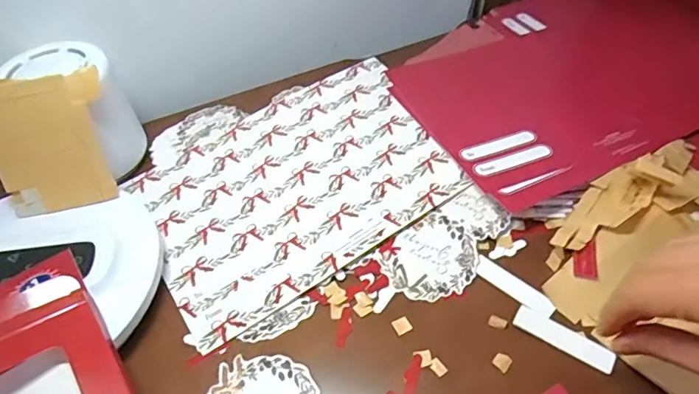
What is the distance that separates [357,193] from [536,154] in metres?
0.14

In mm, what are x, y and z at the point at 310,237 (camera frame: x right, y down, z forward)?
(-28, 29, 360)

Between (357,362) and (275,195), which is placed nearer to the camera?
(357,362)

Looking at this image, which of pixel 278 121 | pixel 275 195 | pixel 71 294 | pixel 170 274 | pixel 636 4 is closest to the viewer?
pixel 71 294

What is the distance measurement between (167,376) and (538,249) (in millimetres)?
260

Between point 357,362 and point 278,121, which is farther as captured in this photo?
point 278,121

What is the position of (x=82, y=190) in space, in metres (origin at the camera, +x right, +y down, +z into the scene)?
(-0.193, -0.005, 0.363)

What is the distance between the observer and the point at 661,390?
0.938 feet

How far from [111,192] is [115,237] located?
0.153ft

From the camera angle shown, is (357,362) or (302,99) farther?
(302,99)

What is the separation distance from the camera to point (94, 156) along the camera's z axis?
359 mm

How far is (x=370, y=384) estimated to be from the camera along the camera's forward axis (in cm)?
29.8

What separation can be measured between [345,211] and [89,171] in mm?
186

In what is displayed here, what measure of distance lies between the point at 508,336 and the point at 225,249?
7.89 inches

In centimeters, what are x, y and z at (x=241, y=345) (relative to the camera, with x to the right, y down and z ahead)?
(-6.8, 9.3, 31.6)

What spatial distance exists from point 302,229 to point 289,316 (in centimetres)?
6.6

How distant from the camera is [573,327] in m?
0.31

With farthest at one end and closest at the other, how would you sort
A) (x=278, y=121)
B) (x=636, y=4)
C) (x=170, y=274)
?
1. (x=636, y=4)
2. (x=278, y=121)
3. (x=170, y=274)

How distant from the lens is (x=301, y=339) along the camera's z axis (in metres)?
0.32

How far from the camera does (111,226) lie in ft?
1.13

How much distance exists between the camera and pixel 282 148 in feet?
1.35

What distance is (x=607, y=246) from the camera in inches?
13.56

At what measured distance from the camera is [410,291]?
0.34 metres
